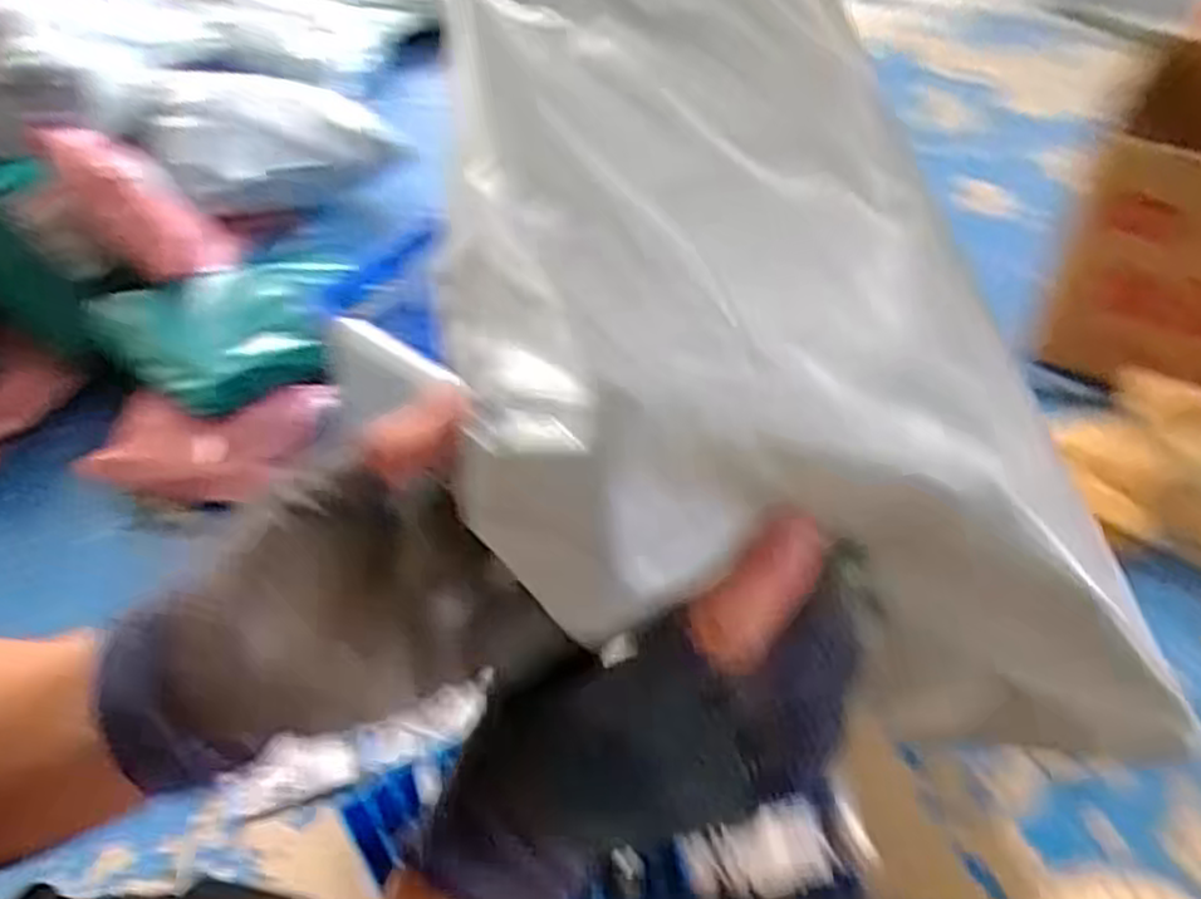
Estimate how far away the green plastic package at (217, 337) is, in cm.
108.3
